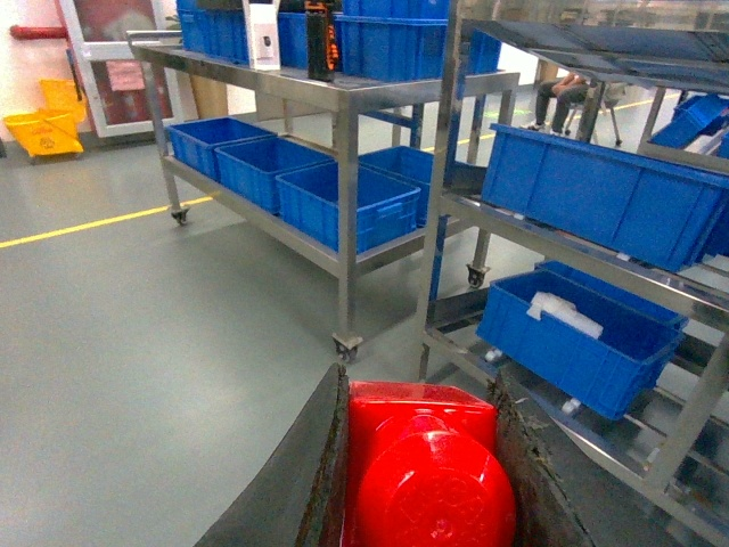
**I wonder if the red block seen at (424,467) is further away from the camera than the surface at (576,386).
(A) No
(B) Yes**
(A)

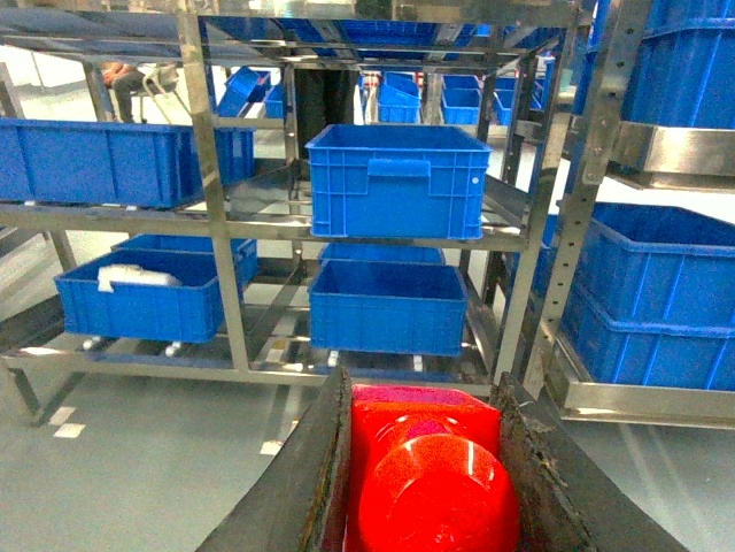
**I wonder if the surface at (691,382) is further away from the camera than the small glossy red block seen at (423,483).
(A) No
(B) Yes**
(B)

